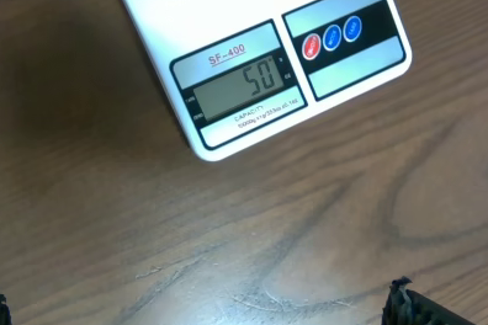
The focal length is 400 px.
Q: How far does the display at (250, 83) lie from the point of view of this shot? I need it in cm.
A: about 23.1 cm
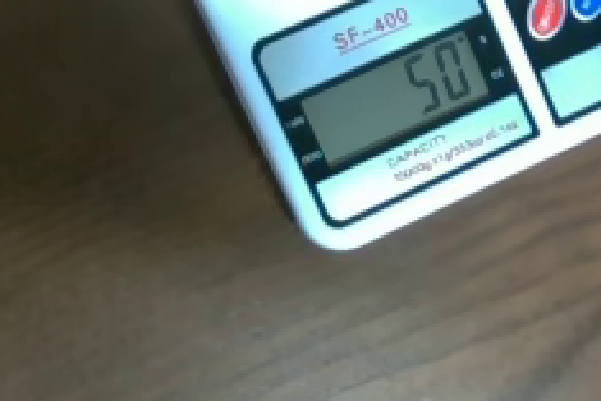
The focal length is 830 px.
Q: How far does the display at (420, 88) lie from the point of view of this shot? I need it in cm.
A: about 23.1 cm
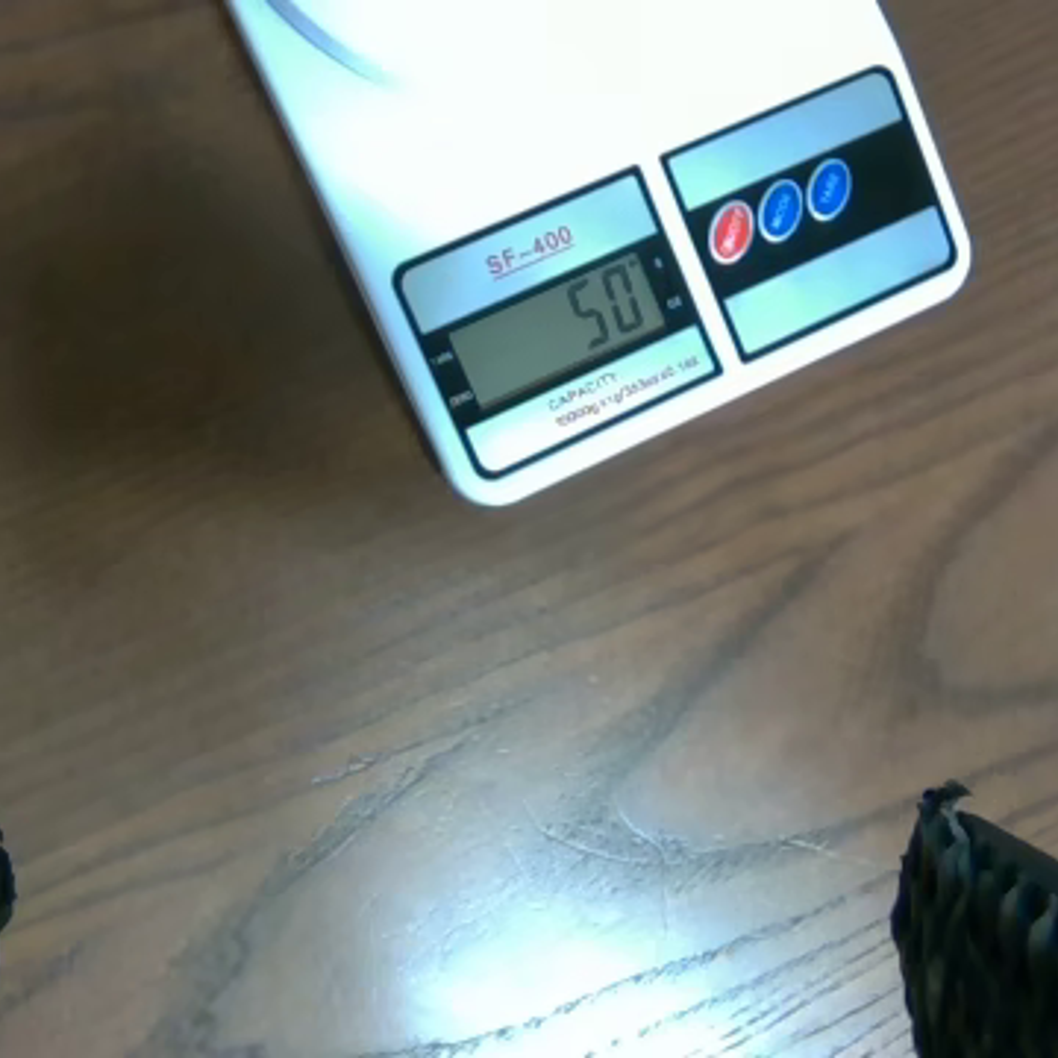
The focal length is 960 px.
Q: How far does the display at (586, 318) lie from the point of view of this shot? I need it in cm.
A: about 23.1 cm
